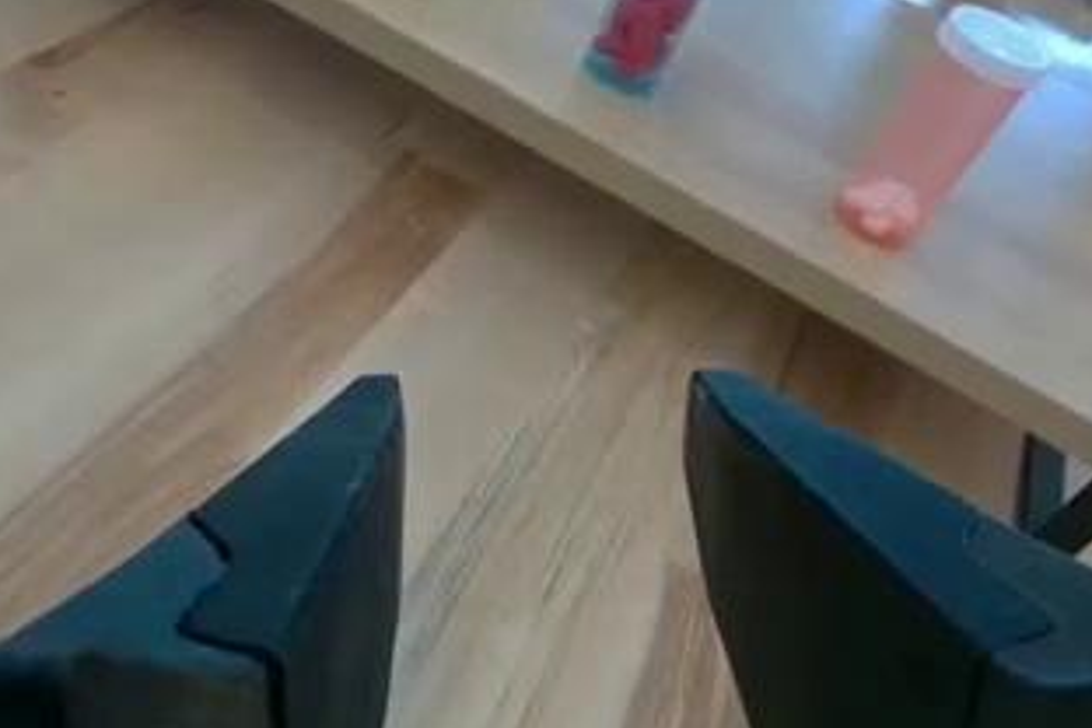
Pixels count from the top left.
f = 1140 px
Q1. Set the gripper width for the pink bottle located at 985,61: how wide is it? Report lengths in cm.
A1. About 2.3 cm, judging by the image.

Q2. For this image, determine the depth of the pink bottle located at 985,61. Report lengths in cm.
A2. 26.4 cm, roughly.

Q3. How long is the pink bottle located at 985,61, measured along its longest visible side? Report lengths in cm.
A3. It's 6.5 cm long.

